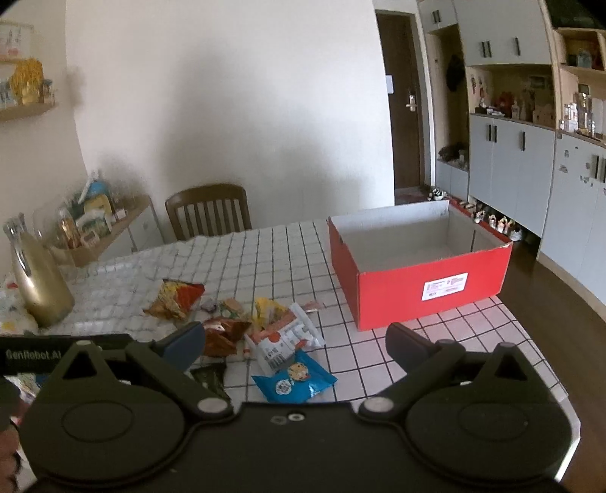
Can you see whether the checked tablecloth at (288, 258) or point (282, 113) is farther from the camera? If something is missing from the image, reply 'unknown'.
Point (282, 113).
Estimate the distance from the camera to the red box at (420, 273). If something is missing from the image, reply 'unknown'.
36.5 cm.
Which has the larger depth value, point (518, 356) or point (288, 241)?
Point (288, 241).
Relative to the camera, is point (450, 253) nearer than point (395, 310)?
No.
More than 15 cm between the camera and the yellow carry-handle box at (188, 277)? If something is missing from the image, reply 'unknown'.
unknown
